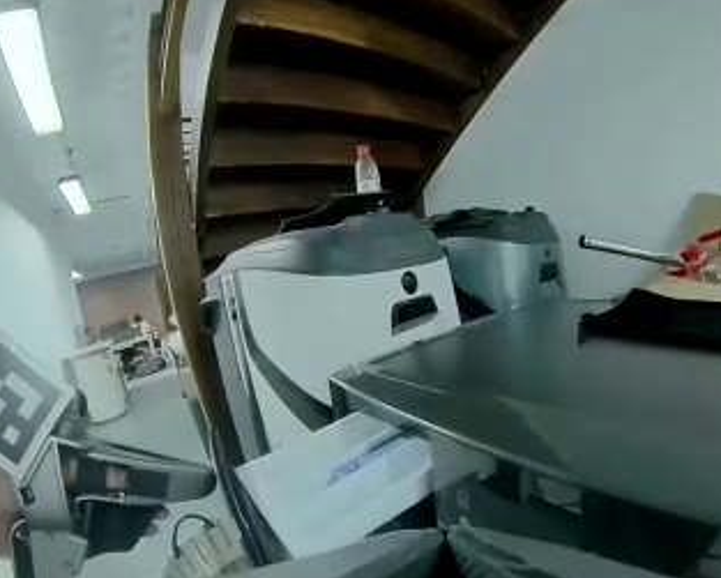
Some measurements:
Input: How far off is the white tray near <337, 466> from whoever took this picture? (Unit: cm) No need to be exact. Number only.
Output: 31
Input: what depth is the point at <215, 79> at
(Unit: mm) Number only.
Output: 1090
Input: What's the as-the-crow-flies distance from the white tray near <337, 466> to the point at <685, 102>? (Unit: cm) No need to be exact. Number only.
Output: 164
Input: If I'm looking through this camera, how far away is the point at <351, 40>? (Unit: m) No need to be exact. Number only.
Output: 1.17
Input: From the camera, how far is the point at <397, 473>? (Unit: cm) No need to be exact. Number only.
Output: 27
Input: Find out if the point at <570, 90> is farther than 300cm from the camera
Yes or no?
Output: no
